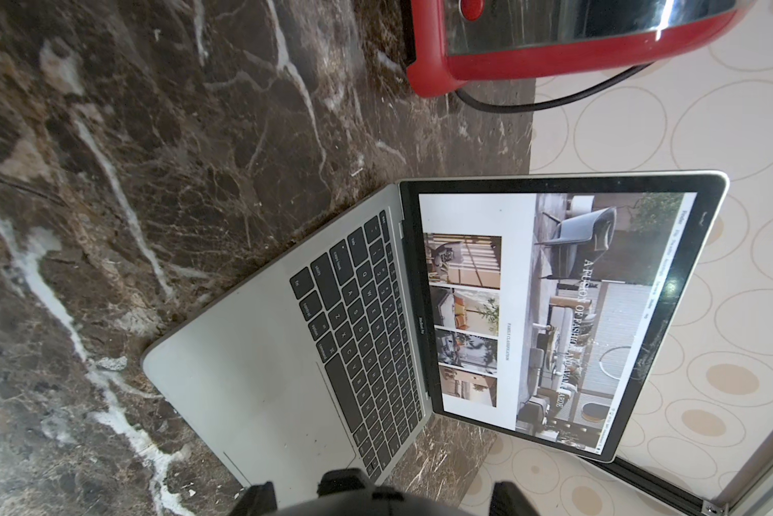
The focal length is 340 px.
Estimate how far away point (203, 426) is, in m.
0.211
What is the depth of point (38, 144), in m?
0.131
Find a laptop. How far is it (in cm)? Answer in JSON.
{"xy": [479, 301], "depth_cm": 31.8}
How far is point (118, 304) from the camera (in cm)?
16.5
